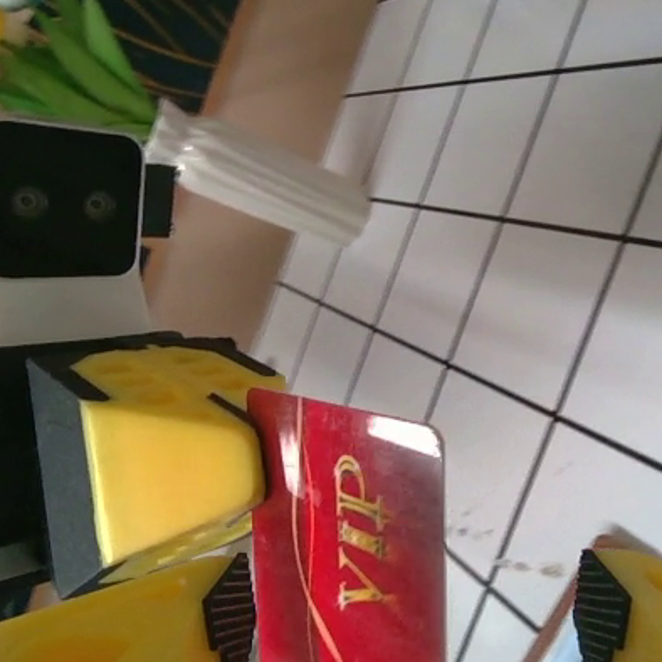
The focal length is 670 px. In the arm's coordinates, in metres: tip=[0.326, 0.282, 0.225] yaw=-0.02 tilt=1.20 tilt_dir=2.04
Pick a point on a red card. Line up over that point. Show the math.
Red card: at (350, 588)
Going straight down, the gripper lands at: (461, 593)
Gap right in the image ≈ -0.028 m
Gap up in the image ≈ 0.004 m
Image right, in the arm's axes = (cos(yaw), sin(yaw)) = (cos(-0.02), sin(-0.02)) = (1.000, -0.020)
Image up, in the arm's axes = (-sin(yaw), cos(yaw)) = (0.020, 1.000)
Move = gap right × image right + gap up × image up = -0.028 × (1.000, -0.020) + 0.004 × (0.020, 1.000) = (-0.028, 0.005) m
Goal = tip + move = (0.326, 0.282) + (-0.028, 0.005) = (0.298, 0.287) m
Distance to move = √((-0.028)² + 0.005²) = 0.028 m
Lined up already (within 0.02 m)? 0.028 ≥ 0.02, so no
